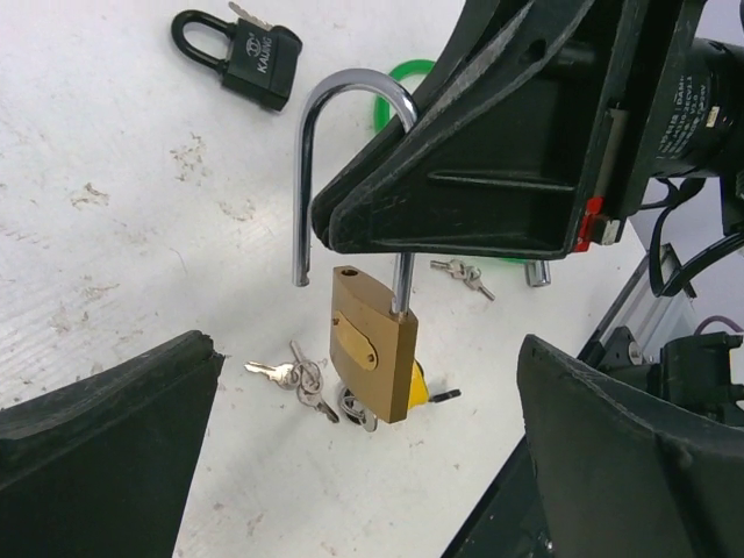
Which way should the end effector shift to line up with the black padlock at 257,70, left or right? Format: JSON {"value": "left"}
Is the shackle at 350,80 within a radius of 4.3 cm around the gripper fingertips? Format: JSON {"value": false}
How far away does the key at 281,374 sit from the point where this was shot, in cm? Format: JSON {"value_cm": 34.4}
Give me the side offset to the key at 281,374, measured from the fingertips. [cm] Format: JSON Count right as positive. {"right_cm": -6.3}
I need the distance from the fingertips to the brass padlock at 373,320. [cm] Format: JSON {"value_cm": 4.5}
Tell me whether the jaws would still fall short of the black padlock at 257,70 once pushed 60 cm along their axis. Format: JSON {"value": false}
